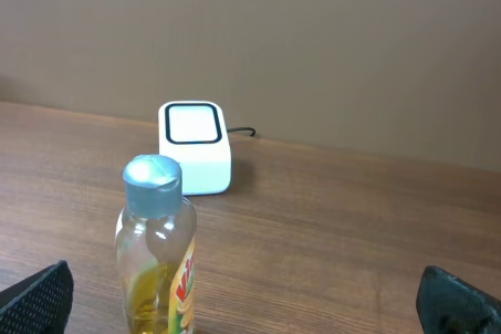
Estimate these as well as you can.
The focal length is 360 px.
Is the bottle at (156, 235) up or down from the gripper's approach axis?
down
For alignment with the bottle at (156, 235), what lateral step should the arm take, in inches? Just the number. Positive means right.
-1.9
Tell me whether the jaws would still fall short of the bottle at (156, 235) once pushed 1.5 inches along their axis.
Yes.
